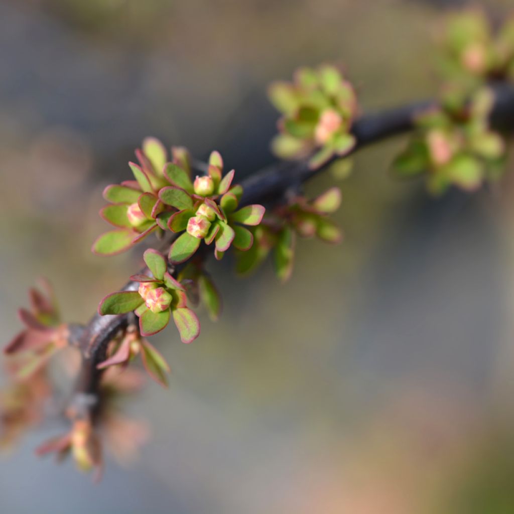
Question: please estimate depth for the green leaf at 284,254
[millimeters] Leave out the unit.
Answer: 117

Question: How far away from the viewer does the small pink bud at 327,125 sit, in millimeters? Leave out the unit.
Answer: 127

Question: What's the z-distance of the red-edged leaf at 154,363 from the camera, in millimeters? Leave out the unit.
Answer: 108

Question: The out-of-focus leaf cluster at 314,115 vs the surface at 125,231, which is nearer the lens?
Answer: surface at 125,231

